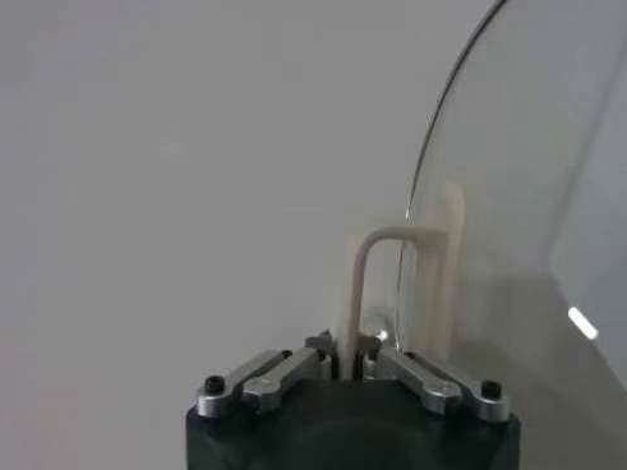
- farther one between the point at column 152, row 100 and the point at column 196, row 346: point at column 196, row 346
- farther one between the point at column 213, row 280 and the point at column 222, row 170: point at column 213, row 280
